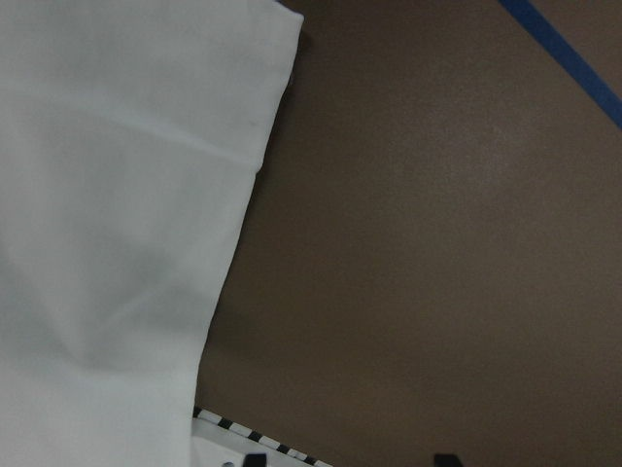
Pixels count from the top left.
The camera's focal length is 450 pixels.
please estimate depth for the spot at pixel (493, 99)
Reply in plain English. The spot at pixel (493, 99) appears at a camera distance of 22.7 cm.
Would you say the spot at pixel (323, 24) or the spot at pixel (580, 175) is farther from the camera? Reply in plain English. Measured from the camera, the farther of the spot at pixel (323, 24) and the spot at pixel (580, 175) is the spot at pixel (580, 175).
Let me know the depth of the spot at pixel (341, 322). Reply in plain English. The spot at pixel (341, 322) sits 24.7 cm from the camera.
Determine whether the spot at pixel (86, 186) or the spot at pixel (482, 433) is closer to the camera. Reply in plain English. In the depth comparison of the spot at pixel (86, 186) and the spot at pixel (482, 433), the closer one is the spot at pixel (86, 186).
The spot at pixel (330, 175) closer than 40 cm to the lens? True or false? True
